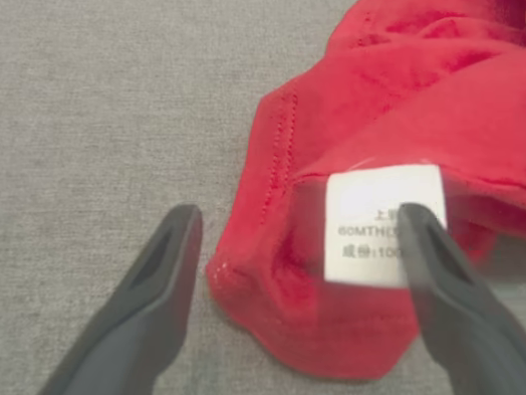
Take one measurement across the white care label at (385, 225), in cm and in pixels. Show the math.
Real size: about 2.6 cm
Opposite edges: (383, 286), (387, 167)
Size in pixels = sqrt((387 - 383)^2 + (286 - 167)^2) = 119 px
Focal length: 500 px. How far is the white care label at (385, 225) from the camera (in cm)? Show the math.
Depth = focal length * real size / size in pixels = 500 * 2.6 / 119 = 10.9 cm
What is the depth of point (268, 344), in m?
0.13
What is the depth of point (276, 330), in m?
0.12
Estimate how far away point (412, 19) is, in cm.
24.7
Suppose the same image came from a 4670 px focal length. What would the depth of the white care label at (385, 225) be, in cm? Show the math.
Depth = focal length * real size / size in pixels = 4670 * 2.6 / 119 = 102.0 cm
